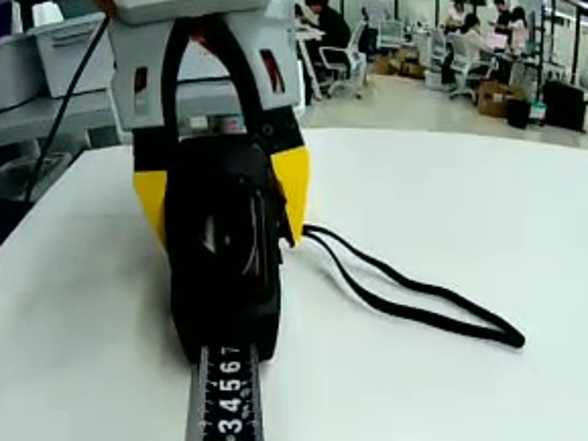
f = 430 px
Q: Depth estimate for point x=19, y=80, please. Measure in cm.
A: Roughly 107.4 cm
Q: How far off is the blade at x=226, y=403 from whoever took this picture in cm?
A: Roughly 14.1 cm
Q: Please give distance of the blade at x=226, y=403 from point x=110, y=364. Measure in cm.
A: Roughly 6.9 cm
